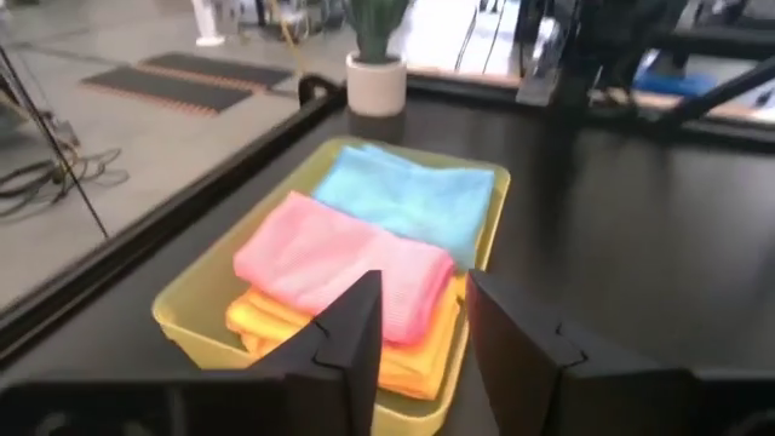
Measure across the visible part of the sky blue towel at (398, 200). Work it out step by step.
Physical size ≈ 14.7 cm
Opposite edges: (322, 181), (483, 221)
Size in the image = sqrt((483 - 322)^2 + (221 - 181)^2) = 166 px
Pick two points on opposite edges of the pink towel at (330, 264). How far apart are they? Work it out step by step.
Physical size ≈ 14.0 cm
Opposite edges: (254, 234), (435, 305)
Size in the image = sqrt((435 - 254)^2 + (305 - 234)^2) = 194 px
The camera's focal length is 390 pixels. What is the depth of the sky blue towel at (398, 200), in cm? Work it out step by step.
Depth = focal length * physical size / size in the image = 390 * 14.7 / 166 = 34.5 cm
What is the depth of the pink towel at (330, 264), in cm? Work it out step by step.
Depth = focal length * physical size / size in the image = 390 * 14.0 / 194 = 28.1 cm
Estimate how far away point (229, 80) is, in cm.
325.4
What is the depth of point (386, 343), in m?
0.258
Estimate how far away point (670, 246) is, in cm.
37.3
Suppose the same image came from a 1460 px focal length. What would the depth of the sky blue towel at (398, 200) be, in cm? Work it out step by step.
Depth = focal length * physical size / size in the image = 1460 * 14.7 / 166 = 129.3 cm
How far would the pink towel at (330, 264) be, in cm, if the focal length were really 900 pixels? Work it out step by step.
Depth = focal length * physical size / size in the image = 900 * 14.0 / 194 = 64.9 cm
